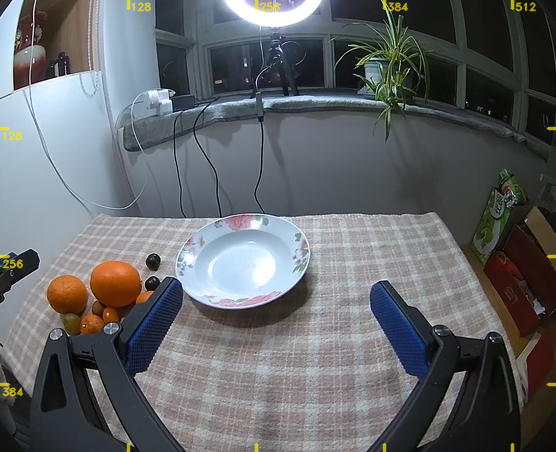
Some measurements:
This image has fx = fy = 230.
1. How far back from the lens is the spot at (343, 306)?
roughly 24.7 centimetres
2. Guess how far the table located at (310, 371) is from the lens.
roughly 18.5 centimetres
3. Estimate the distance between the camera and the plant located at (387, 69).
roughly 33.7 centimetres
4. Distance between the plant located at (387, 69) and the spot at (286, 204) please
roughly 42.0 centimetres
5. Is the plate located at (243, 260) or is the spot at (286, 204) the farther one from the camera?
the spot at (286, 204)
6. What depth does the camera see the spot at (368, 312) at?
roughly 23.6 centimetres
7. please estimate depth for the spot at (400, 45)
roughly 37.6 centimetres
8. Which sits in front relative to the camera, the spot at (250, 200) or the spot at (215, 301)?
the spot at (215, 301)
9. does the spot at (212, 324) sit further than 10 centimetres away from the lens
yes
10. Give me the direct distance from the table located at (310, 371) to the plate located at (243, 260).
roughly 17.6 centimetres
